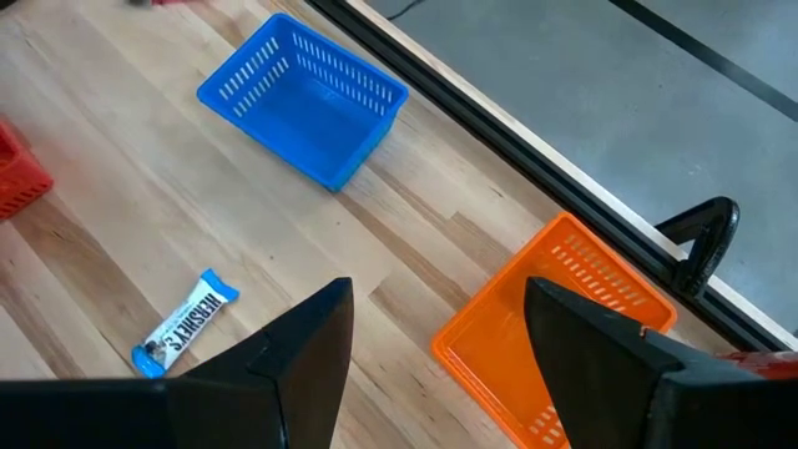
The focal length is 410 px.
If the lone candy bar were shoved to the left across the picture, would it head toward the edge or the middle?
the edge
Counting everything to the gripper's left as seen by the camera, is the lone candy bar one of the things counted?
yes
